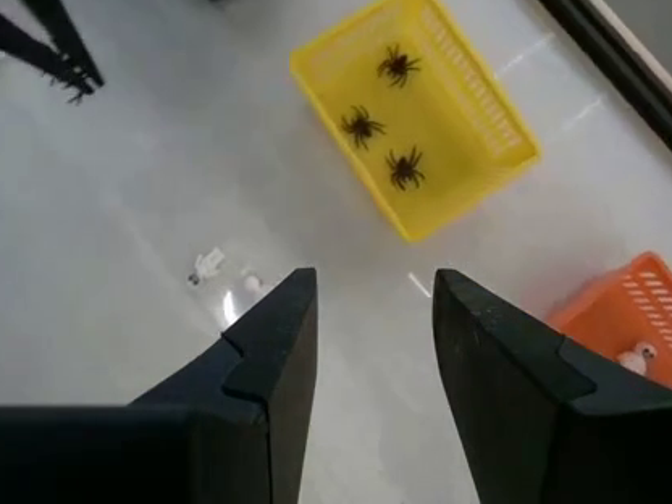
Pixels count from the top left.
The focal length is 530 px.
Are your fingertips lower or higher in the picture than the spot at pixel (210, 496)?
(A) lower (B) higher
(B)
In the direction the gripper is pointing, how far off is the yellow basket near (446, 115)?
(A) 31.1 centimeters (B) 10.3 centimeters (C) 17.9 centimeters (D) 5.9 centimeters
(A)
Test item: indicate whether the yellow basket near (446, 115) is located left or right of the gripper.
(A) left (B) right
(B)
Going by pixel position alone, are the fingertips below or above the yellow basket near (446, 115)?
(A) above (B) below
(B)
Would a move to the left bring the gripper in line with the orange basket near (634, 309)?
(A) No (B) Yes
(A)
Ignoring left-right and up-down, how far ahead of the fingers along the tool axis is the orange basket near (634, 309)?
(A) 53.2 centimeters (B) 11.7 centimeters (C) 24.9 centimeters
(C)
